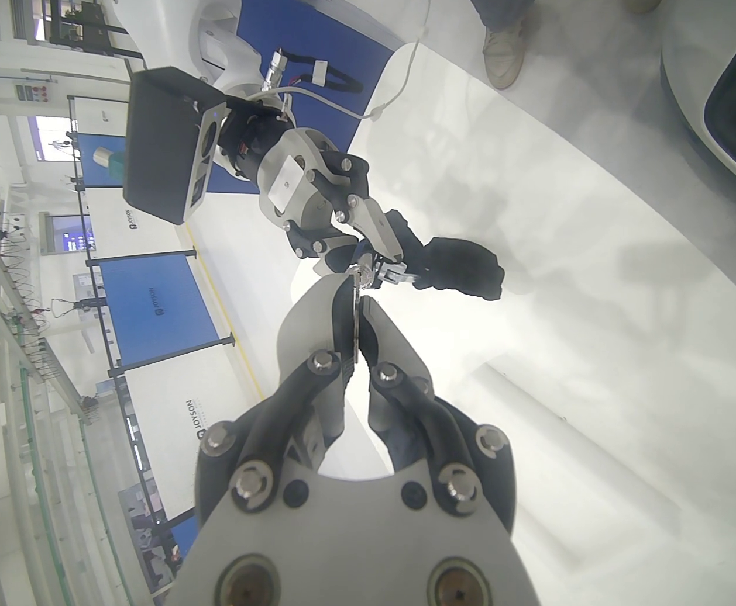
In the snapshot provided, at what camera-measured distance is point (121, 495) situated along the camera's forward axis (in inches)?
130.17

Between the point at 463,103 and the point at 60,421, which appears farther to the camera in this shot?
the point at 60,421

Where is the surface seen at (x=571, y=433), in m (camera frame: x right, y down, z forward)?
(0.234, 0.150, 0.317)

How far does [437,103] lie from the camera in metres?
0.359

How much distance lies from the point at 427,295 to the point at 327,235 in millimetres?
263

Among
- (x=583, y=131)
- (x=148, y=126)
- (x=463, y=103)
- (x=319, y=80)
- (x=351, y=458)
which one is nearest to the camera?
(x=148, y=126)

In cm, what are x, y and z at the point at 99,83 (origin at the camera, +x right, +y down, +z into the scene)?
(-468.0, -384.1, 418.3)

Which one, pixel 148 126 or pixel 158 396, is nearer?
pixel 148 126

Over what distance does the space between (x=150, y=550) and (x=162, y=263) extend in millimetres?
3637

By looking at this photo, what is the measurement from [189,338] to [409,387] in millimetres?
3712

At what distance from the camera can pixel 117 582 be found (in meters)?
2.934

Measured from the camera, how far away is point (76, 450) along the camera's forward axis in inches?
135.10

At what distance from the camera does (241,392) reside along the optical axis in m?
3.084

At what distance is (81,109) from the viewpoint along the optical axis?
407.3 centimetres

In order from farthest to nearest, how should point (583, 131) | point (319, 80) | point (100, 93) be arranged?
point (100, 93) > point (583, 131) > point (319, 80)

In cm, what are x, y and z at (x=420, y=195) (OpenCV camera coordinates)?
(7.6, -15.7, 40.9)

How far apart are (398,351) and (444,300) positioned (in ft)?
1.079

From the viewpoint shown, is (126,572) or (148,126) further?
(126,572)

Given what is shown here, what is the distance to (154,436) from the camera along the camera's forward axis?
97.67 inches

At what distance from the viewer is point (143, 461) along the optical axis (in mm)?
2394

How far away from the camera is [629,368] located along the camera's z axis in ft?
0.906

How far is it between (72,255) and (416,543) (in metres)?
6.354

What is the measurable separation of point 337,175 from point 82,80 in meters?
7.195
